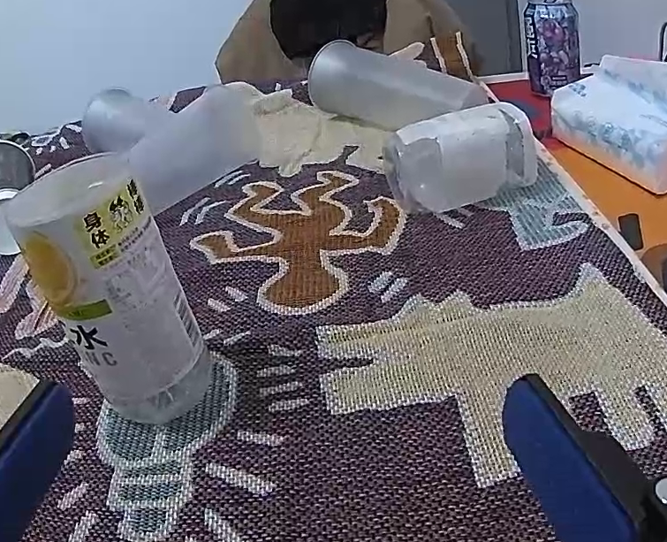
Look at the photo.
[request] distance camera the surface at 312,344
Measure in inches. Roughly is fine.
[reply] It's 12 inches away.
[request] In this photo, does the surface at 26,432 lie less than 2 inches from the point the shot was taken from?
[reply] no
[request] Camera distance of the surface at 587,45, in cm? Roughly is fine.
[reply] Looks like 133 centimetres.
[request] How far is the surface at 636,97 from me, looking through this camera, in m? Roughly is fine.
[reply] Estimated at 0.39 metres.
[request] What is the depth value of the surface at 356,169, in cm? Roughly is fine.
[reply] Roughly 49 centimetres from the viewpoint.
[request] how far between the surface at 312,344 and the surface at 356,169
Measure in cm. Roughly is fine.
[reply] ~23 centimetres
